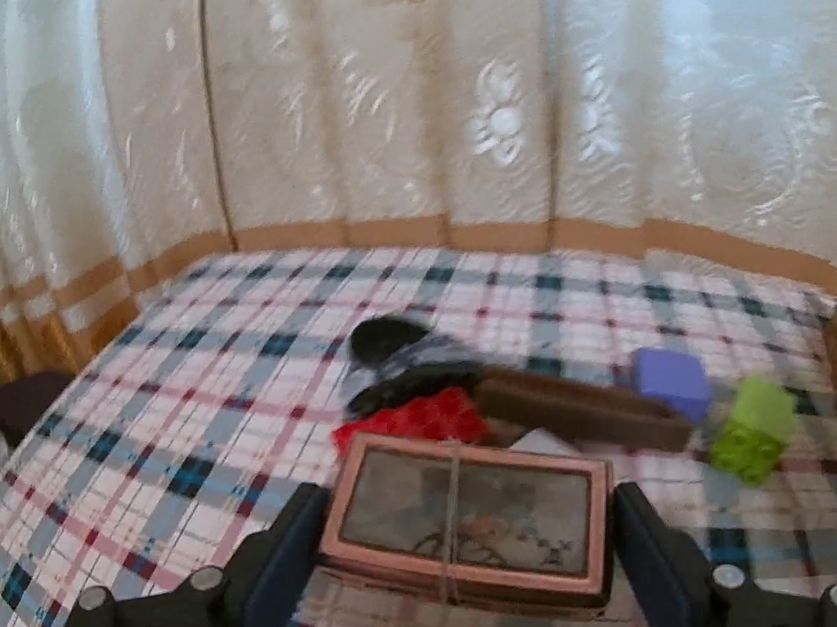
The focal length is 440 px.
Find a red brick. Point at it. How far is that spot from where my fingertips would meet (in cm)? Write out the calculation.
Where the fingertips would meet: pixel (466, 488), depth ≈ 13.1 cm
Red brick: pixel (422, 418), depth ≈ 18.7 cm
Forward = object depth − fingertip depth = 18.7 − 13.1 = 5.6 cm
Right of the fingertips ≈ -1.9 cm
Down from the fingertips ≈ -1.6 cm
Total distance = √(forward² + right² + down²) = √(5.6² + (-1.9)² + (-1.6)²) = 6.1 cm
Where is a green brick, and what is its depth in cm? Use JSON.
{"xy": [755, 432], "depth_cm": 16.1}
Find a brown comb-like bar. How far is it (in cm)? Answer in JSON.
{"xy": [581, 412], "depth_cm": 18.2}
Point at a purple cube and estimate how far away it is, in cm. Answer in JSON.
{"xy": [669, 379], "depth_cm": 20.5}
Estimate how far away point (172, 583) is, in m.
0.138
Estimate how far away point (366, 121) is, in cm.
30.9
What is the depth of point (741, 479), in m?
0.173
